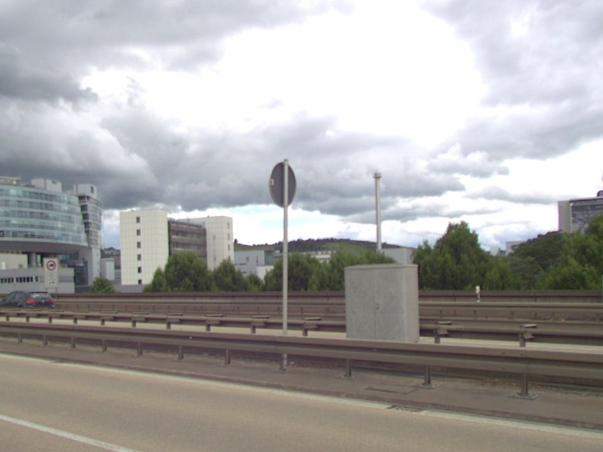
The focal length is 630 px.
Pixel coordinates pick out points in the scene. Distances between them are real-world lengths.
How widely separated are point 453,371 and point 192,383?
416cm

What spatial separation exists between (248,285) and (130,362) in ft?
132

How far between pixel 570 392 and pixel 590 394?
234mm

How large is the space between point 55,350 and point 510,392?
37.8 feet

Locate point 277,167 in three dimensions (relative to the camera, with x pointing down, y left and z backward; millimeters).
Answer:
(-959, 440, -10694)

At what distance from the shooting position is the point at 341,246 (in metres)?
40.7

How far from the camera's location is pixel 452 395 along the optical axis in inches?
332

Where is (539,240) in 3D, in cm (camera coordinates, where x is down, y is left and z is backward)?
(134, -2028, -5676)

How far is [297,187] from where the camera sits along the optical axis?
11.2 meters

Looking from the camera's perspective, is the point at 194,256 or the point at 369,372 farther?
the point at 194,256

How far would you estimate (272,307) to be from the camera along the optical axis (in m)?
29.1

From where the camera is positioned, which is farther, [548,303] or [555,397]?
[548,303]

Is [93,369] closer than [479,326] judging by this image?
No

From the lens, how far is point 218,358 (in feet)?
40.6

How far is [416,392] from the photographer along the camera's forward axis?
28.5 ft

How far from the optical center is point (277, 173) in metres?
10.7

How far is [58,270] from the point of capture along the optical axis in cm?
4301

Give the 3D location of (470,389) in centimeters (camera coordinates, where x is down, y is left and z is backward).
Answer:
(221, -231, -885)

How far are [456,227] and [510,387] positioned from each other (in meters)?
28.0

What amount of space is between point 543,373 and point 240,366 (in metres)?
5.52

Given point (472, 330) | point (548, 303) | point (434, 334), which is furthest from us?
point (548, 303)

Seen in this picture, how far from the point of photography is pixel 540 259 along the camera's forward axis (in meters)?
55.6

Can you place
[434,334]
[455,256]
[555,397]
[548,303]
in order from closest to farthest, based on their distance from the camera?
[555,397], [434,334], [548,303], [455,256]
